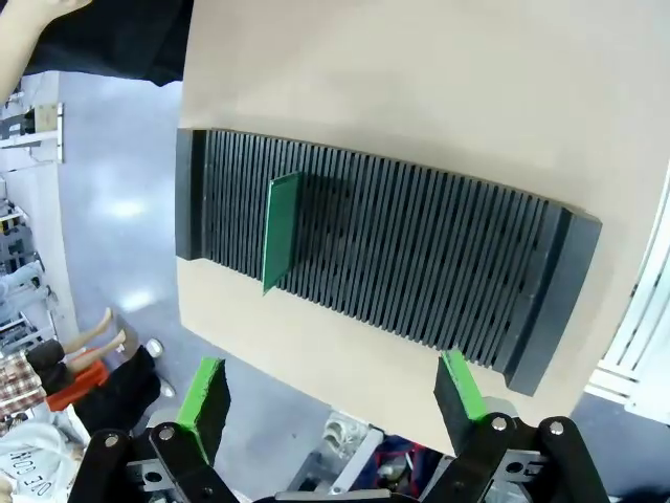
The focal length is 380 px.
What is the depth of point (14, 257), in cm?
313.9
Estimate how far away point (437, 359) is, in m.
0.398
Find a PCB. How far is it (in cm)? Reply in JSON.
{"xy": [281, 232], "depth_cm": 40.3}
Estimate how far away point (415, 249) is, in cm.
36.9
